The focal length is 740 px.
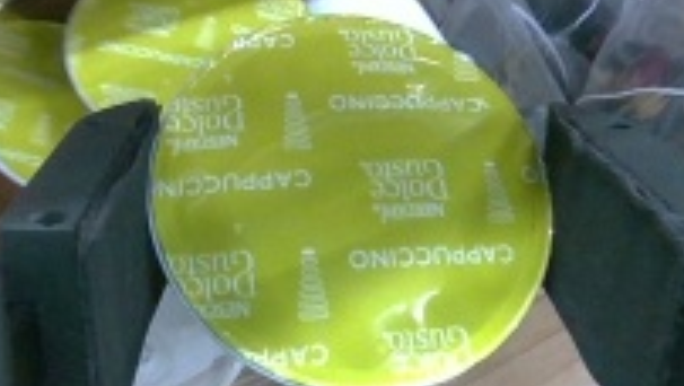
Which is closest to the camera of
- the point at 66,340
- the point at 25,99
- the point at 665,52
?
the point at 66,340

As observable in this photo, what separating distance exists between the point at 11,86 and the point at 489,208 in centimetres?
11.1

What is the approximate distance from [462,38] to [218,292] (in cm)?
13.1

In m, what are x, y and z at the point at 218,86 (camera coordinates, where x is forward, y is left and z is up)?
(0.099, 0.017, 0.015)

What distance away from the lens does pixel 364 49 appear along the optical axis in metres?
0.102

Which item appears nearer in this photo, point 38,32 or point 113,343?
point 113,343

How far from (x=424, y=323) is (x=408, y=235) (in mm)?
11

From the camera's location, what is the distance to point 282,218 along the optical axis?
0.094m

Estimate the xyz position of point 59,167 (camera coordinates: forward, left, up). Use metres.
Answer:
(0.087, 0.034, 0.003)

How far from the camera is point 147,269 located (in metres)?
0.095

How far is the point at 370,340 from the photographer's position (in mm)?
90

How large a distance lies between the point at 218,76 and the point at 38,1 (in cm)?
10.2

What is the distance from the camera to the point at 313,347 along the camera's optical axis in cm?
8.9

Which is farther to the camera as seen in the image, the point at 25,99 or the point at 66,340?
the point at 25,99

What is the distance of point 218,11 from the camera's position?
0.156 m

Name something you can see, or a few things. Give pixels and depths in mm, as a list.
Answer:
- capsule (350, 208): 95 mm

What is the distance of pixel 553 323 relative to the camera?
231mm

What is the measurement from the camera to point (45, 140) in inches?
6.05
